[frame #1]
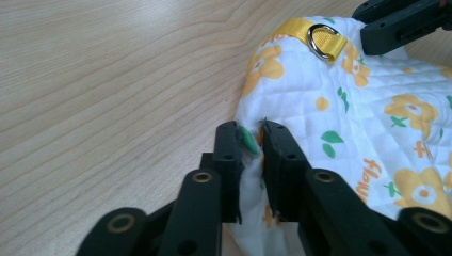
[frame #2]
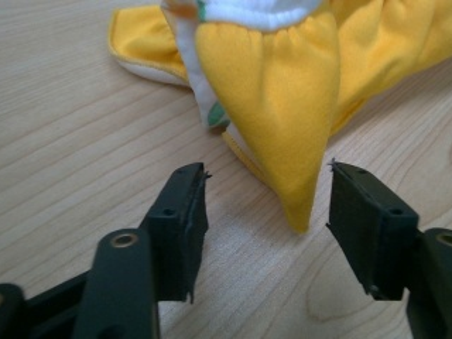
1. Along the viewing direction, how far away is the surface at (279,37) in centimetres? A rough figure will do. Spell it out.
nine centimetres
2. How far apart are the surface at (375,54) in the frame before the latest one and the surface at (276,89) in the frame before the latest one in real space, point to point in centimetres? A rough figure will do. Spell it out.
ten centimetres
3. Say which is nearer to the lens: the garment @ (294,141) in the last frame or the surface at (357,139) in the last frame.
the garment @ (294,141) in the last frame
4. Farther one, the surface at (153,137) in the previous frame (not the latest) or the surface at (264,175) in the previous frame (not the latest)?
the surface at (153,137) in the previous frame (not the latest)
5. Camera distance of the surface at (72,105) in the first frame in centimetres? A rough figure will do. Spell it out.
fourteen centimetres
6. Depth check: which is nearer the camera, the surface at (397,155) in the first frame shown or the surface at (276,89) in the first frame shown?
the surface at (276,89) in the first frame shown
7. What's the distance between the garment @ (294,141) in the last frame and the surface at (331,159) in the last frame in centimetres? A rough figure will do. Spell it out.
five centimetres
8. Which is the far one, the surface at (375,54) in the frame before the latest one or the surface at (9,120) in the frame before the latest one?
the surface at (375,54) in the frame before the latest one
